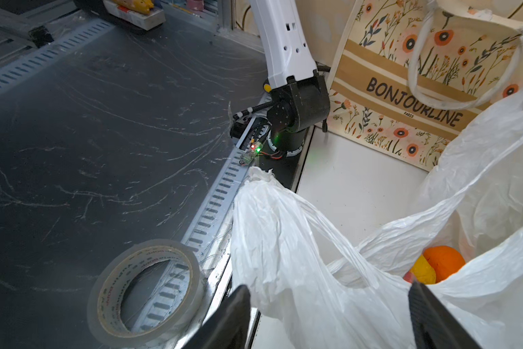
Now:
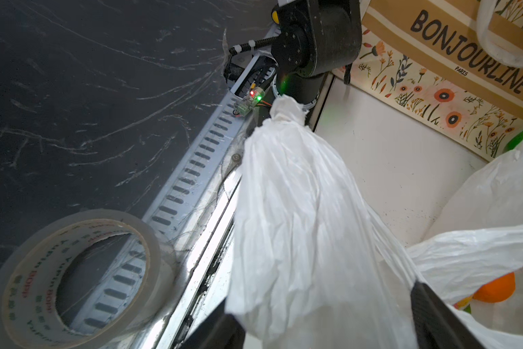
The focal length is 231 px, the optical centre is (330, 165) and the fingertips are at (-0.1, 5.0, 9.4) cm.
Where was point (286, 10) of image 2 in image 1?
[276, 91]
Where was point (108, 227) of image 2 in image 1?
[158, 254]
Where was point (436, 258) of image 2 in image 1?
[385, 240]
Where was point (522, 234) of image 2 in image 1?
[428, 215]
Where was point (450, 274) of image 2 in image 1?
[395, 249]
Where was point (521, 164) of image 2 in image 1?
[440, 174]
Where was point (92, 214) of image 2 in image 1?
[150, 243]
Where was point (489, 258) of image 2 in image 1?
[416, 234]
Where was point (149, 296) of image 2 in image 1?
[189, 304]
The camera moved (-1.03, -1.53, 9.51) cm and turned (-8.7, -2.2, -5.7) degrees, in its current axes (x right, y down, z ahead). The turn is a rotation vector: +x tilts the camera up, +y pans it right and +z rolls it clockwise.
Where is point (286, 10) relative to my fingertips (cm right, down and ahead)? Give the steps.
In image 1: (276, 91)
Lens distortion: small, but non-square pixels can throw off triangulation
Estimated depth ≈ 21.9 cm
Right of the camera ≈ -4.2 cm
Down from the camera ≈ -13.8 cm
From the fingertips = (right, down, depth) − fingertips = (-4.2, -13.8, 21.9) − (-0.1, 5.0, 9.4) = (-4.1, -18.8, 12.5) cm
Between the fingers? no
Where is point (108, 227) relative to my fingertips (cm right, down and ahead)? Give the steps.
In image 1: (158, 254)
Lens distortion: small
Without the rotation = (158, 254) rotated by (8.7, 2.2, 5.7) degrees = (172, 198)
Parallax in x = 172 − 108 = 64 px
Pixels from centre = 172 − 330 = -158 px
Depth = (focal length × move right − pixels from centre × move ahead) ÷ parallax = (231 × (-1.03) − (-158) × 9.51) ÷ 64 = (-237.93 − (-1502.58)) ÷ 64 = 1264.65 ÷ 64 = 19.8 cm
Right of the camera ≈ -19.2 cm
Down from the camera ≈ 5.0 cm
From the fingertips = (right, down, depth) − fingertips = (-19.2, 5.0, 19.8) − (-0.1, 5.0, 9.4) = (-19.1, 0.0, 10.4) cm
Between the fingers? no
